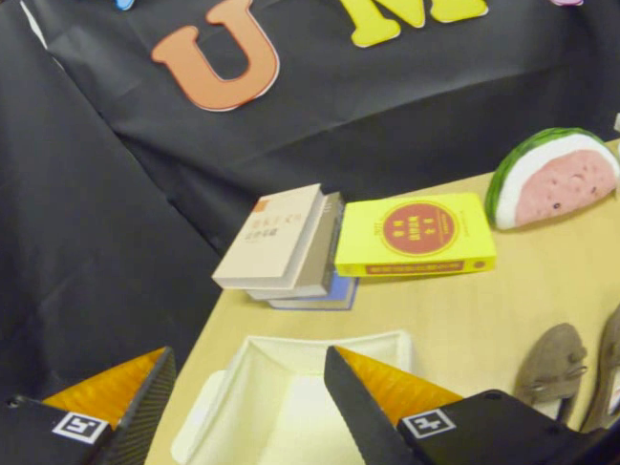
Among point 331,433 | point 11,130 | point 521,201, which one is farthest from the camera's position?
point 11,130

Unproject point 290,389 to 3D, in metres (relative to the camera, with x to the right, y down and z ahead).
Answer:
(-0.017, 0.261, 0.392)

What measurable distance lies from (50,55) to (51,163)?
531 millimetres

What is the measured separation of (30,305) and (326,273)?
80.1 cm

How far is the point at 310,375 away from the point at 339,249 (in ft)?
0.80

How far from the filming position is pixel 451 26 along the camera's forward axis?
1.561ft

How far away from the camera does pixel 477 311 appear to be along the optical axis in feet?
1.33

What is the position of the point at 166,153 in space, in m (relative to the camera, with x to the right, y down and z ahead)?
(-0.416, -0.268, 0.808)

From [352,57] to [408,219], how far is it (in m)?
0.43

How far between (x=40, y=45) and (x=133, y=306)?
1174 mm

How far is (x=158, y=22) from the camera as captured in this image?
0.57m

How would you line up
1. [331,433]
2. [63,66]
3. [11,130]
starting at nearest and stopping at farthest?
[331,433], [11,130], [63,66]

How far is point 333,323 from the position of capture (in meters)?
0.50

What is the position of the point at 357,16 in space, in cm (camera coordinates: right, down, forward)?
(13.5, -53.8, 51.3)

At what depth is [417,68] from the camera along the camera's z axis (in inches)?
22.66

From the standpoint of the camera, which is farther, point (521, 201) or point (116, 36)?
point (116, 36)

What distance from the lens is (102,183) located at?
776mm

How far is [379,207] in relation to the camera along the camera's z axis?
0.59 m

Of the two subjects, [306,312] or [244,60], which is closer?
[306,312]

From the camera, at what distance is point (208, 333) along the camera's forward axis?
1.871 ft

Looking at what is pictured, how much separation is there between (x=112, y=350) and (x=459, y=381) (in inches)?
35.05

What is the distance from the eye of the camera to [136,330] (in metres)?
0.78

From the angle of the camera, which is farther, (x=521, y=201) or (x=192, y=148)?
(x=192, y=148)
